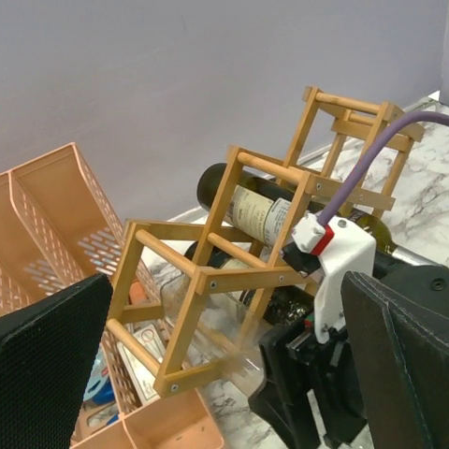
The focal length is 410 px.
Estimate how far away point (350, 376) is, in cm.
26.4
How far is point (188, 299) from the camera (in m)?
0.356
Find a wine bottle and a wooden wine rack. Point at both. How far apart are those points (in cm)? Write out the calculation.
Wine bottle: pixel (262, 198), depth ≈ 48.3 cm
Wooden wine rack: pixel (187, 378), depth ≈ 38.2 cm
Gap across the image ≈ 19.2 cm
Depth gap = 48.3 - 38.2 = 10.1 cm
Straight-line distance = sqrt(gap across the image^2 + depth gap^2) = sqrt(19.2^2 + 10.1^2) = 21.7 cm
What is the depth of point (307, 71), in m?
0.739
